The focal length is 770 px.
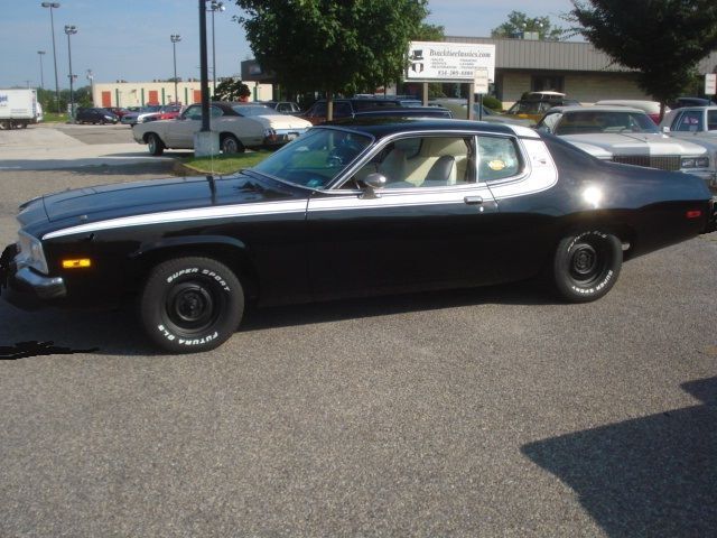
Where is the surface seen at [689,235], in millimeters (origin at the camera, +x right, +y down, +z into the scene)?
(2828, -282, 6594)

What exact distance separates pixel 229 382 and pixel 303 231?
1164mm

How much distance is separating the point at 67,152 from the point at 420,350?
20.4m

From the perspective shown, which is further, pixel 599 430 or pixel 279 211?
pixel 279 211

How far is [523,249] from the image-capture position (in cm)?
590

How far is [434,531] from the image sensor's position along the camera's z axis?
3047 mm

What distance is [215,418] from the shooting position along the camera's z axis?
4.07m

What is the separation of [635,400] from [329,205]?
2301 millimetres

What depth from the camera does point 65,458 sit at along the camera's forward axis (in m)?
3.62

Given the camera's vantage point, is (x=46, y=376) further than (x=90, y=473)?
Yes

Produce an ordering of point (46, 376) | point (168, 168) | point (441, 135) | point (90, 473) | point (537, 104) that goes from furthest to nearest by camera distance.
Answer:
point (537, 104), point (168, 168), point (441, 135), point (46, 376), point (90, 473)

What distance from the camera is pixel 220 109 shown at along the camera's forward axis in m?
19.2

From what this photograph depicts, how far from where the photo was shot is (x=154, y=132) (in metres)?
20.5

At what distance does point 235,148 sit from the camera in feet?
61.7

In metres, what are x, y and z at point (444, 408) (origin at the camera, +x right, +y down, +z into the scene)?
(0.47, 0.76, 4.22)

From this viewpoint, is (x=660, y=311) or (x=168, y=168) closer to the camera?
(x=660, y=311)

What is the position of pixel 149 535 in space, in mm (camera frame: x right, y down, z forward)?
(-815, 1038, 3012)

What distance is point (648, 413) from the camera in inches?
165

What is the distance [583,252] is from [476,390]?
2231 millimetres

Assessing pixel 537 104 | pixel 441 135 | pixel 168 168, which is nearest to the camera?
pixel 441 135

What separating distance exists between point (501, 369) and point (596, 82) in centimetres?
4424

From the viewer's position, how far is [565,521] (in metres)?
3.14

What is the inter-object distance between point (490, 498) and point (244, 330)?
2.72m
